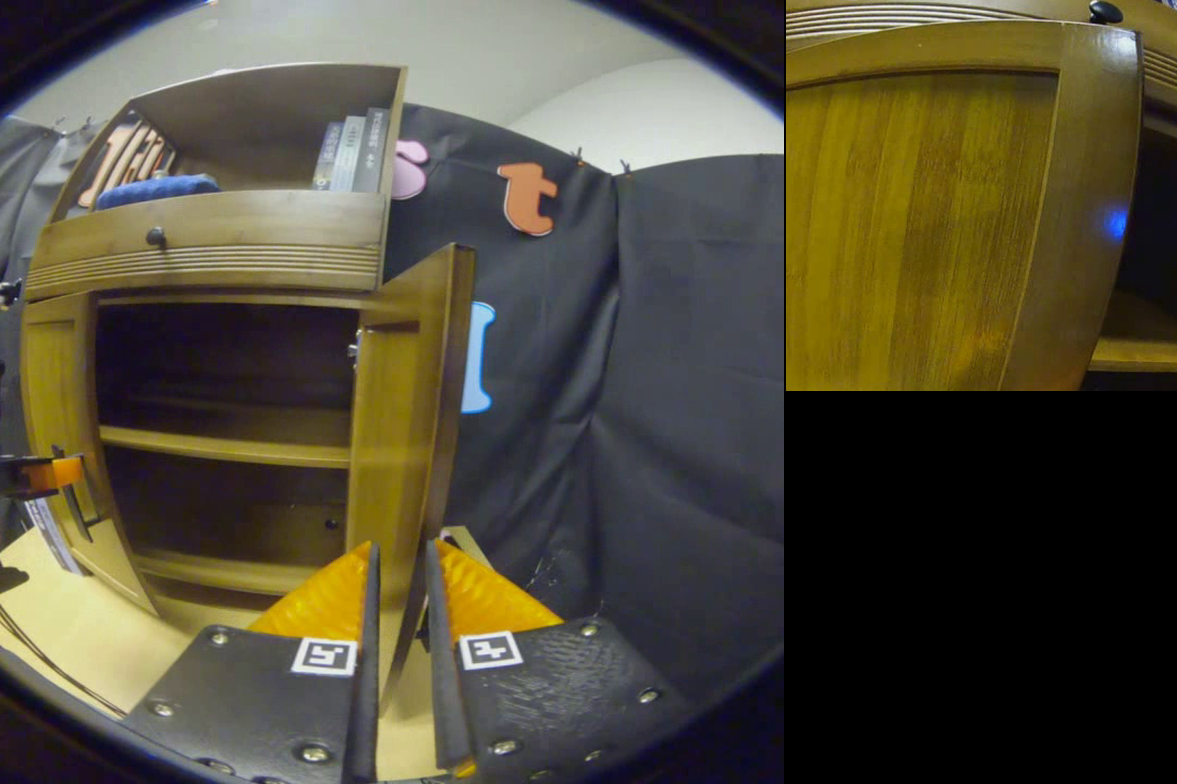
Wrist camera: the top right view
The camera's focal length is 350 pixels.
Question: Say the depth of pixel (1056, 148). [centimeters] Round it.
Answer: 12 cm

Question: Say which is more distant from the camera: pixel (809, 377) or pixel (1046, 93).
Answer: pixel (809, 377)

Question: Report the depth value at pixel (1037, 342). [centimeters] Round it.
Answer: 12 cm

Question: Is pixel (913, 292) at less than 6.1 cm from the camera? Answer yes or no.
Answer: no

